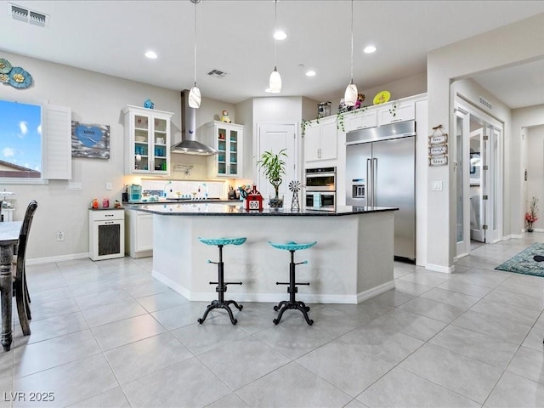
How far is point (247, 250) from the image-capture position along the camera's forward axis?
292cm

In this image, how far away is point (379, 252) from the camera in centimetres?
317

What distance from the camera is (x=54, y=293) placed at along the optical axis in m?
3.12

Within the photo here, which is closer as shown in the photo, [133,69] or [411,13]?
[411,13]

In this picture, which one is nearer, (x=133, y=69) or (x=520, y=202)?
(x=133, y=69)

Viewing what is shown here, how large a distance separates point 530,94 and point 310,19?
501 centimetres

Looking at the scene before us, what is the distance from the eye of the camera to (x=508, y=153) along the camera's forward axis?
255 inches

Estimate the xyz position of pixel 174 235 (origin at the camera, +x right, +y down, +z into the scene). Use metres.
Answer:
(-1.06, 0.34, 3.26)

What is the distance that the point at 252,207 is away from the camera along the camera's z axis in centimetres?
299

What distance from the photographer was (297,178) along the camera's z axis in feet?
19.9

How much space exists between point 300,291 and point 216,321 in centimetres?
88

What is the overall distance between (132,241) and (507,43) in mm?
5655

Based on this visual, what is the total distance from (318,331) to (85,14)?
398cm

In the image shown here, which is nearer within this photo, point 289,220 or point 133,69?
point 289,220

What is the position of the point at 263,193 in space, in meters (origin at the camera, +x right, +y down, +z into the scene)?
(-0.17, -0.22, 6.14)

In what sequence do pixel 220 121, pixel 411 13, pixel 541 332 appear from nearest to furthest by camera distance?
pixel 541 332
pixel 411 13
pixel 220 121

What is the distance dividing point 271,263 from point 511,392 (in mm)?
1887

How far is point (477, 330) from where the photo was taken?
231 centimetres

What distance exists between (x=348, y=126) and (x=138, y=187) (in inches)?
149

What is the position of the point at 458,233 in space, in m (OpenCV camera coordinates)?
(3.06, 0.48, 4.89)

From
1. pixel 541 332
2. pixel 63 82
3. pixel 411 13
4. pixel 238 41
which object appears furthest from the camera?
pixel 63 82

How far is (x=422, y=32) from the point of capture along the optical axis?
359 centimetres

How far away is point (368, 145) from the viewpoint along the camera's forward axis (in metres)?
4.91
